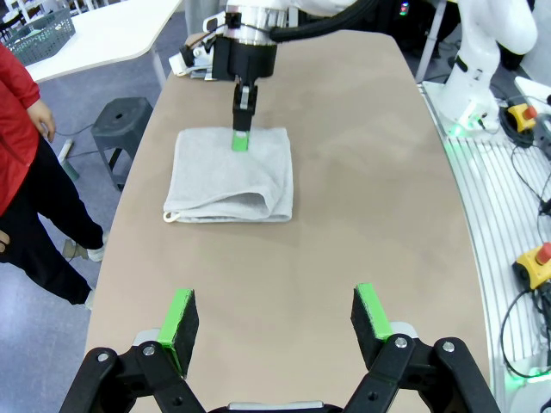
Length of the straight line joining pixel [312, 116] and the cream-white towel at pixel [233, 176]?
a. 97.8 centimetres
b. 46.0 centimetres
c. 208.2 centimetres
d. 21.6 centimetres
d.
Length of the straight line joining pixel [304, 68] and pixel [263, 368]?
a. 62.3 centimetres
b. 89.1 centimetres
a.
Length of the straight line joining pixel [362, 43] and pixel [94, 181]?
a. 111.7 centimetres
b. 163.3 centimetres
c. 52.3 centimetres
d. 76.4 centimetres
b.
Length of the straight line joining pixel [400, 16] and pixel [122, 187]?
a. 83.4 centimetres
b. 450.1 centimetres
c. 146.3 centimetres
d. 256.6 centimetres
d.
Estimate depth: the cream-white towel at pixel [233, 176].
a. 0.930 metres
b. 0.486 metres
b.
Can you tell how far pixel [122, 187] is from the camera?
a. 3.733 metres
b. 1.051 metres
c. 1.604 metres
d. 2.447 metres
c.
